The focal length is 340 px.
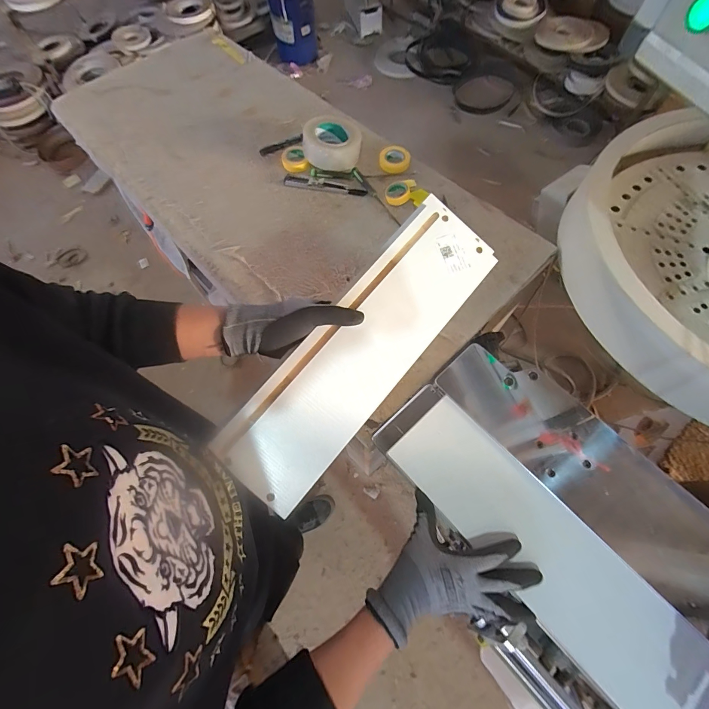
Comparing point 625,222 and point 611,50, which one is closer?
point 625,222

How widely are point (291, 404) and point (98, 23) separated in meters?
2.737

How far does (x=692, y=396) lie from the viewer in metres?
0.508

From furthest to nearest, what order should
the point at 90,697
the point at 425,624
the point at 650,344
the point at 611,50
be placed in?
the point at 611,50 > the point at 425,624 > the point at 650,344 > the point at 90,697

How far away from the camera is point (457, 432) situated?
1.697ft

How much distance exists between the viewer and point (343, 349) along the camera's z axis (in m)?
0.454

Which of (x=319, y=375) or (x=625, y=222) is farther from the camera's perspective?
(x=625, y=222)

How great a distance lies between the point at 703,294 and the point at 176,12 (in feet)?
9.271

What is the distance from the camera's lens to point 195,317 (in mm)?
427

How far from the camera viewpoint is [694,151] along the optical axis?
731 mm

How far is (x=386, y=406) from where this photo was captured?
553mm

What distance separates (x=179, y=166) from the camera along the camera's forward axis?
2.558 ft

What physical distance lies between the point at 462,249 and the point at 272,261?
36.7 cm

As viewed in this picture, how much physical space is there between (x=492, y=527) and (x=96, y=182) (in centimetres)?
254.5

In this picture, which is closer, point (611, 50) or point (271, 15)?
point (611, 50)

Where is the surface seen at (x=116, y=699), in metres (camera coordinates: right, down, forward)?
(-0.119, 0.173, 0.172)

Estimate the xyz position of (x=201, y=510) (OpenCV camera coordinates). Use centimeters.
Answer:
(-13.9, 14.1, 31.2)

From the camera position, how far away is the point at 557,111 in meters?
2.041

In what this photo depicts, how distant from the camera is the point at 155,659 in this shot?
0.199 m

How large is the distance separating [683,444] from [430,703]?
3.709 ft

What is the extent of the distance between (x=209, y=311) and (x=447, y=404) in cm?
36.2

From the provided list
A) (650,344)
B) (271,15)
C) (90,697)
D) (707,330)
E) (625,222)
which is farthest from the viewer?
(271,15)

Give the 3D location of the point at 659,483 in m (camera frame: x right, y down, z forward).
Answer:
(0.426, 0.180, 0.480)
